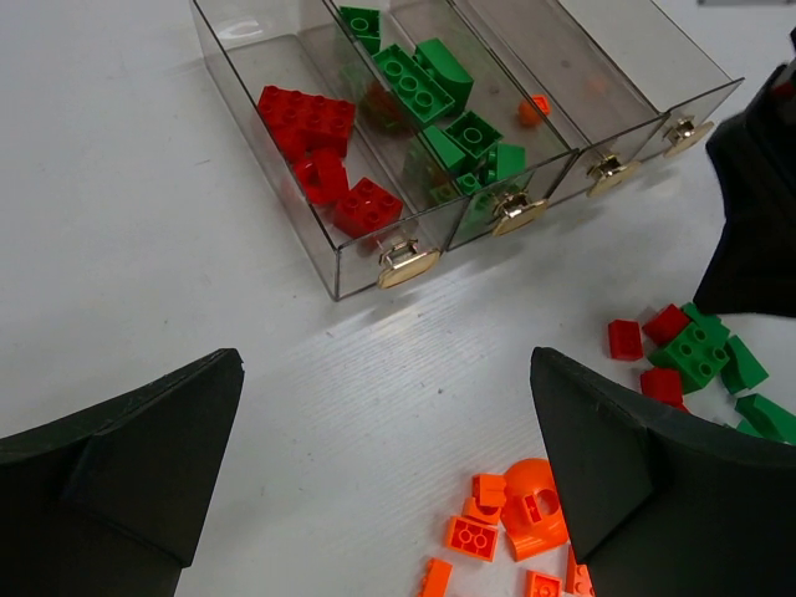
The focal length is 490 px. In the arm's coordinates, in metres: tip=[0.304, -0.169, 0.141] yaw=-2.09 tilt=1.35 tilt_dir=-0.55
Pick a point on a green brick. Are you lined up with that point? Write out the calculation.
Green brick: pixel (689, 353)
Where the gripper would land if lowered vertically: (359, 440)
Gap right in the picture ≈ 0.198 m
Gap up in the picture ≈ 0.050 m
Picture right, in the arm's axes = (cos(yaw), sin(yaw)) = (cos(-2.09), sin(-2.09)) = (-0.496, -0.868)
Picture up, in the arm's axes = (-sin(yaw), cos(yaw)) = (0.868, -0.496)
Move = gap right * picture right + gap up * picture up = 0.198 * (-0.496, -0.868) + 0.050 * (0.868, -0.496) = (-0.055, -0.197) m
New position = tip + move = (0.304, -0.169) + (-0.055, -0.197) = (0.249, -0.366) m
Length of the move = sqrt((-0.055)^2 + (-0.197)^2) = 0.205 m
Lined up (within 0.02 m)? 0.205 >= 0.02, so no
